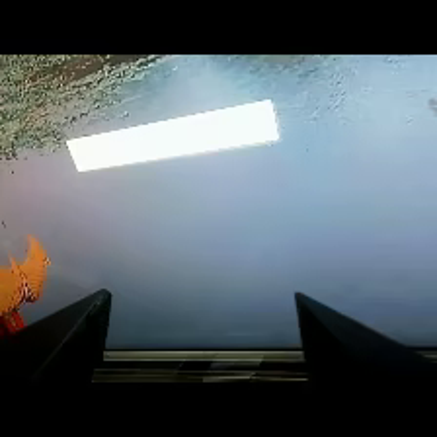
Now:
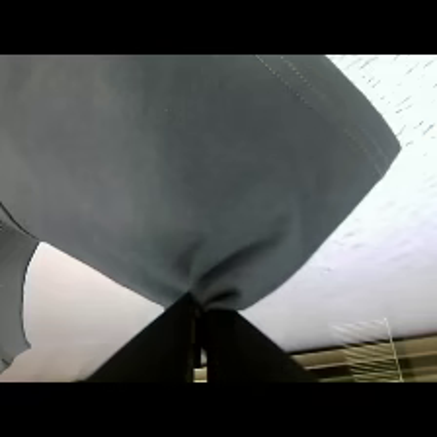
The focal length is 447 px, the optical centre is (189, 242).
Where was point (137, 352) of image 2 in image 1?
on the gripper
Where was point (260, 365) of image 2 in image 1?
on the gripper
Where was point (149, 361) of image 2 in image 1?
on the gripper
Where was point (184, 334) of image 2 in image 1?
on the gripper
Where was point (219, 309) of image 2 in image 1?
on the gripper
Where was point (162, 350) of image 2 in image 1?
on the gripper
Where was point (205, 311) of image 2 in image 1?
on the gripper
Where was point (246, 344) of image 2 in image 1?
on the gripper
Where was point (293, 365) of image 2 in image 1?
on the gripper
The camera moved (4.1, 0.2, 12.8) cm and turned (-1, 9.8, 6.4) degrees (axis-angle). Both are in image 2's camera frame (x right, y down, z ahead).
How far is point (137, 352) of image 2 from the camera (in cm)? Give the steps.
Same point in image 1: it moves with the camera, so can't triangulate
Estimated depth ≈ 11.1 cm
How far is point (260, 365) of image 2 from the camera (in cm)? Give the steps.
Same point in image 1: it moves with the camera, so can't triangulate
Estimated depth ≈ 10.4 cm
